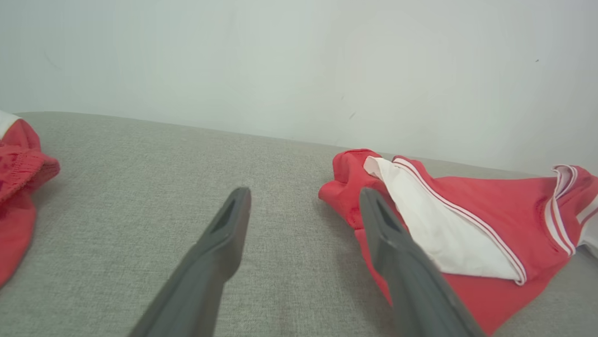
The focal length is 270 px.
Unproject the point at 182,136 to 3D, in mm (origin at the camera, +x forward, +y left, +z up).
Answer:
(357, 155, 43)

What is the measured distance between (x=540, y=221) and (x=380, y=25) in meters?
0.425

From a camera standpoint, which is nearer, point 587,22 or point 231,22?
point 231,22

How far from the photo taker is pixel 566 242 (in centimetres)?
26.1

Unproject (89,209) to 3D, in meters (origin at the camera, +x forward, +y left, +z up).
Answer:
(0.208, 0.169, -0.033)

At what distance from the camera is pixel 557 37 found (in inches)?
22.78

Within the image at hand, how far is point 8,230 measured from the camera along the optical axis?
16.5 cm

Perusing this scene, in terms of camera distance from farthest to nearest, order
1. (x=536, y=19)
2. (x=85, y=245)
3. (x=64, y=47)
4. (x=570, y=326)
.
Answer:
(x=536, y=19)
(x=64, y=47)
(x=570, y=326)
(x=85, y=245)

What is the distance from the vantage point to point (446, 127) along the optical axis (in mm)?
647

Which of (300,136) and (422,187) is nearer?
(422,187)

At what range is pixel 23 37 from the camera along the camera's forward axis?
44.9 cm

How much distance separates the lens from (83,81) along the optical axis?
0.497 m

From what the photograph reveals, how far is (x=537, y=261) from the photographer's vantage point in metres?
0.235

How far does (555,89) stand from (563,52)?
8.6cm

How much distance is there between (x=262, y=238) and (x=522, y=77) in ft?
2.364

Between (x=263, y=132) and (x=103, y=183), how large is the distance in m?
0.383

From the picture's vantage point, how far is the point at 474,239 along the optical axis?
22.4 cm

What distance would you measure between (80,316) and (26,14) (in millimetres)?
566

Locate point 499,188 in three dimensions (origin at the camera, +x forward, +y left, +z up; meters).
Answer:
(0.299, -0.228, -0.023)

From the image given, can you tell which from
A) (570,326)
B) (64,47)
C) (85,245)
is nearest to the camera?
(85,245)

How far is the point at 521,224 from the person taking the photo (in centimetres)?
26.9

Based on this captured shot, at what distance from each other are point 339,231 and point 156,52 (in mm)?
474

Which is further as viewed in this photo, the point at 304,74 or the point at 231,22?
the point at 304,74
